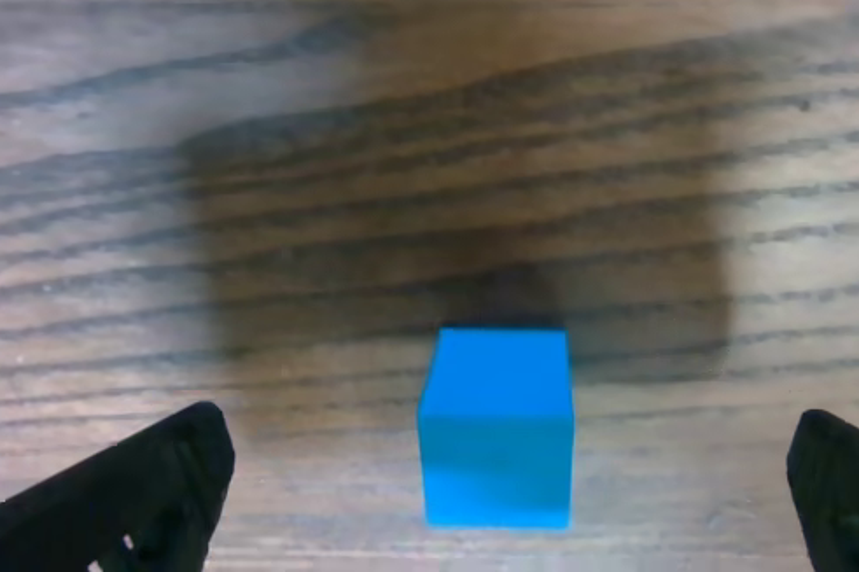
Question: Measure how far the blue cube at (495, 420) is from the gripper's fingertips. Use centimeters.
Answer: 0.9 cm

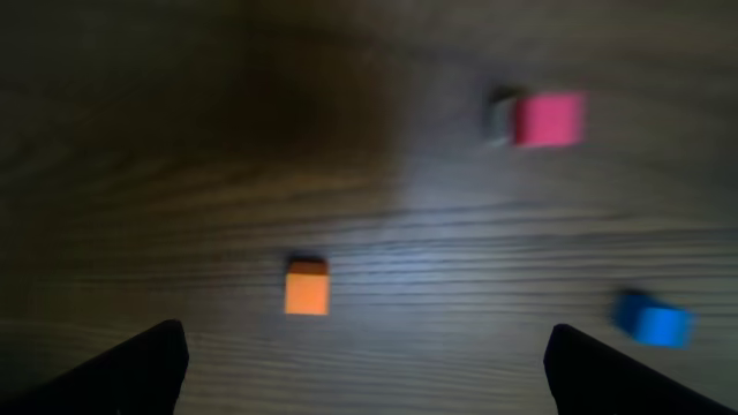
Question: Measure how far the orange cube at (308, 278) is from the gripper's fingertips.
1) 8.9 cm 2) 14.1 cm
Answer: 2) 14.1 cm

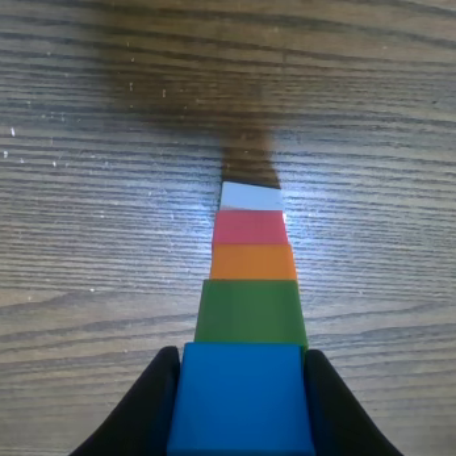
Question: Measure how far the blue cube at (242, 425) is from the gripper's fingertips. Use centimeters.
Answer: 2.5 cm

